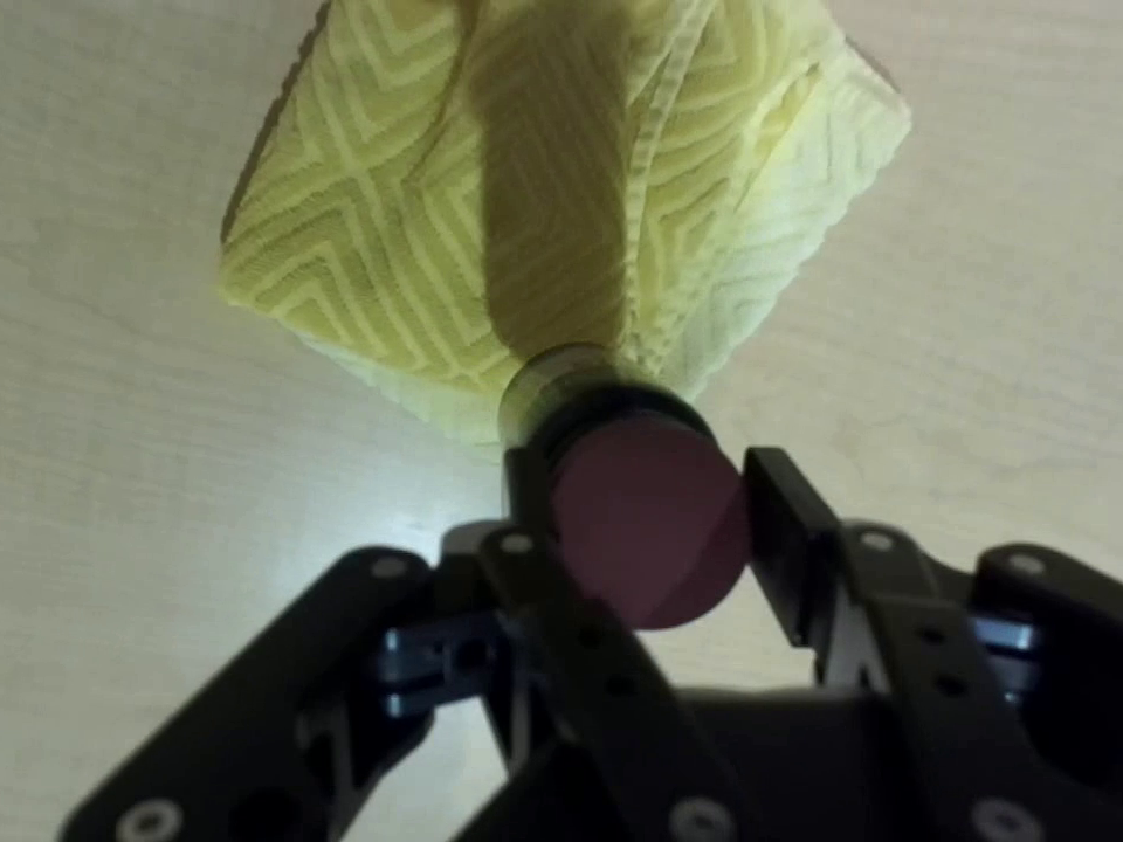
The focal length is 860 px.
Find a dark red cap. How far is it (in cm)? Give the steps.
Position in the image: (653, 526)
Edges: (585, 433), (717, 603)
Size in the image = sqrt((717 - 585)^2 + (603 - 433)^2) = 215 px
Physical size ≈ 4.1 cm
Depth = focal length * physical size / size in the image = 860 * 4.1 / 215 = 16.4 cm
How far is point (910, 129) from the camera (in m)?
0.337
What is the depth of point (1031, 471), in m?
0.391
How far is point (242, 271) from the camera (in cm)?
29.3
